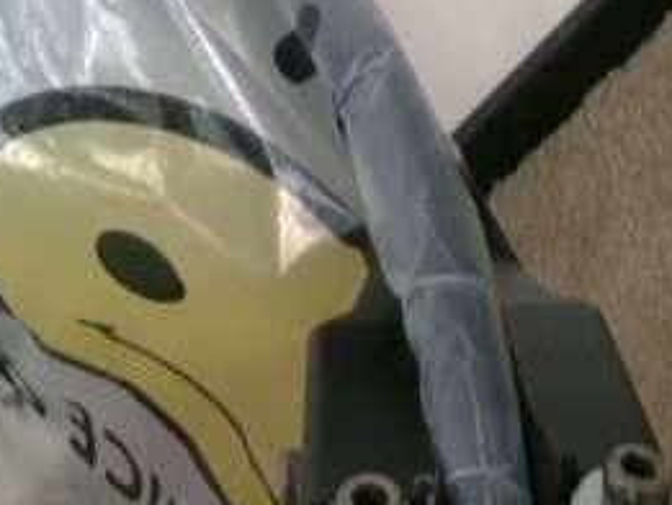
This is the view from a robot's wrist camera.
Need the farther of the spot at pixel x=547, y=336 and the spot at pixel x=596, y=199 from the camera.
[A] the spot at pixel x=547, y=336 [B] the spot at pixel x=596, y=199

B

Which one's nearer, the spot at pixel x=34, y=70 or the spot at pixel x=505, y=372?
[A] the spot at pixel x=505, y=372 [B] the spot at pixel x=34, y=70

A

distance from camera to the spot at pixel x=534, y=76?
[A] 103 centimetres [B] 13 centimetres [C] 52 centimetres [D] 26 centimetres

C

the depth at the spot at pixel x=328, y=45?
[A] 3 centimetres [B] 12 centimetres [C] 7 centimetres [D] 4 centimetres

B

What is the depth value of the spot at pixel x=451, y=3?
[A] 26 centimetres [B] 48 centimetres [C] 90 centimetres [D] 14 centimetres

B

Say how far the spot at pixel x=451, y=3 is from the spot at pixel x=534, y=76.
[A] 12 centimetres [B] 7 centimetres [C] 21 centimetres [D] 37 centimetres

B

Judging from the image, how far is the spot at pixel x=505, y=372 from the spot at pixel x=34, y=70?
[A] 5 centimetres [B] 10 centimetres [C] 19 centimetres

B

